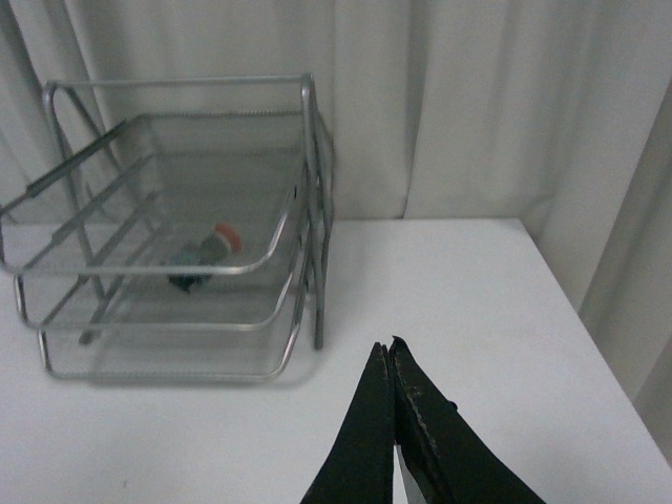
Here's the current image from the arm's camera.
Prompt: i need the depth for pixel [406, 54]
In mm, please. A rough figure will do. Reply in plain English.
Response: Pixel [406, 54] lies at roughly 516 mm from the camera.

Prompt: Estimate how far from the lens pixel [28, 436] is. In mm, please. A rough figure will do. Reply in plain English.
Response: The camera is separated from pixel [28, 436] by 398 mm.

Prompt: Say the depth of pixel [120, 156]. In mm, please. A rough figure will do. Reply in plain English.
Response: In this image, the depth of pixel [120, 156] is roughly 586 mm.

Prompt: Give the 3D distance separating pixel [597, 416] and pixel [75, 446]. In mm, please. A rough figure will do. Reply in plain English.
Response: The distance of pixel [597, 416] from pixel [75, 446] is about 494 mm.

Prompt: Need depth of pixel [643, 269] from the camera. In mm, please. A rough figure will do. Reply in plain English.
Response: The z-distance from the camera to pixel [643, 269] is 632 mm.

Prompt: How far away from the viewer does pixel [616, 277] sit in mm? A rough figure will do. Reply in plain English.
Response: The z-distance from the camera to pixel [616, 277] is 657 mm.

Prompt: Estimate the camera's range to pixel [75, 446]. In mm, please. A rough figure will do. Reply in plain English.
Response: From the viewpoint of this photo, pixel [75, 446] is 387 mm away.

Prompt: I want to know how far pixel [597, 416] is from the camera. In mm, please. A rough figure will do. Reply in plain English.
Response: Along the camera's viewing axis, pixel [597, 416] is 394 mm out.

